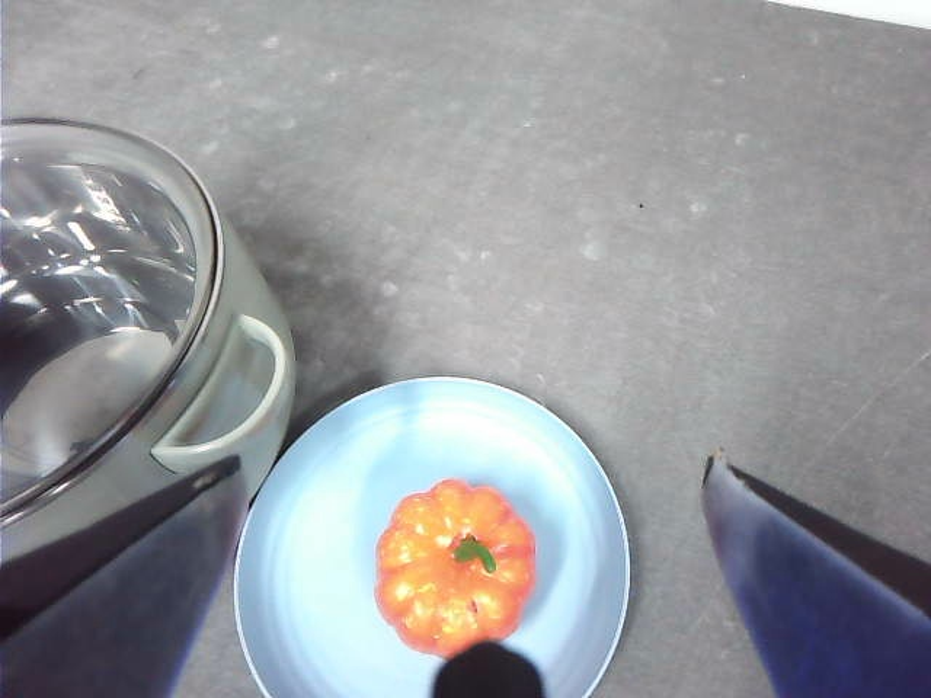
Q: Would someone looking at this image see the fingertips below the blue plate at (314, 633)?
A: no
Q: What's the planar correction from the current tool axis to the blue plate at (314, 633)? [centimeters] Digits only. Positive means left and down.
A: [8.2, 18.6]
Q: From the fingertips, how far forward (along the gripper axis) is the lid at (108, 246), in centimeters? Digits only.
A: 27.5
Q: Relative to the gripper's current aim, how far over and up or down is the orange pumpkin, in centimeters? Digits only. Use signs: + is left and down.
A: [0.9, 12.4]
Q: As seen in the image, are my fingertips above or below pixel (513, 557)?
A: above
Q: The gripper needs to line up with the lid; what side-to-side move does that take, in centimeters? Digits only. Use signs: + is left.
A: 22.0
